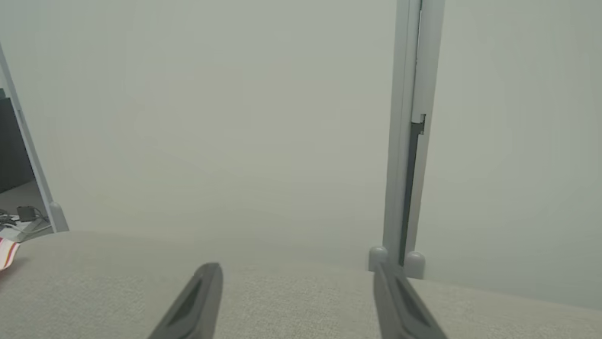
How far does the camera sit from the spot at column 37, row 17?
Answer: The distance between the lens and the spot at column 37, row 17 is 91.2 cm.
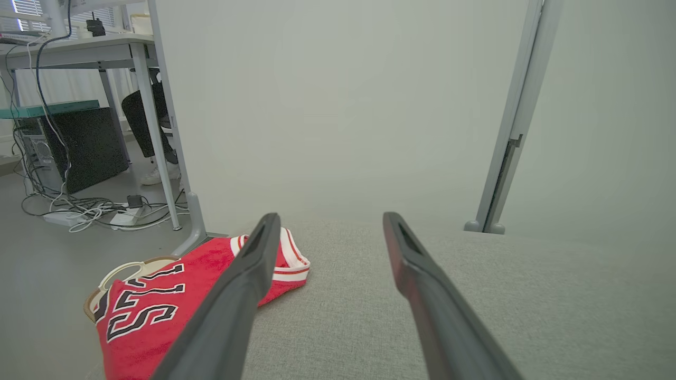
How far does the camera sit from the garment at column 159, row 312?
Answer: The distance between the lens and the garment at column 159, row 312 is 25.3 cm.
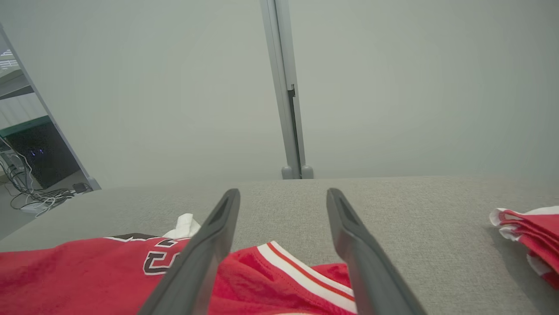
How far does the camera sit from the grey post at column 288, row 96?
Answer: The distance between the lens and the grey post at column 288, row 96 is 65.9 cm.
